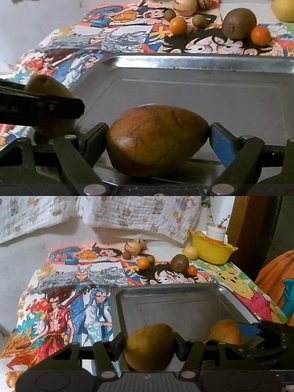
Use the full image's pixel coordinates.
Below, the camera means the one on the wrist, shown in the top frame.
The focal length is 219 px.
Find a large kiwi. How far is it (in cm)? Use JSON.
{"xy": [239, 23], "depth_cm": 32.0}
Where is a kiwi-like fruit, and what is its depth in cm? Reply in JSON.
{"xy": [49, 87], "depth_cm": 17.2}
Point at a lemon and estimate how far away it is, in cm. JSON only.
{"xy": [286, 8], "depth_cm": 37.4}
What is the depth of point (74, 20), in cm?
67.2
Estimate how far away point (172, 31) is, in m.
0.390
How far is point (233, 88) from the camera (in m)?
0.242
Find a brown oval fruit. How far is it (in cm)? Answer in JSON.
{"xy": [157, 144], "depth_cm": 11.7}
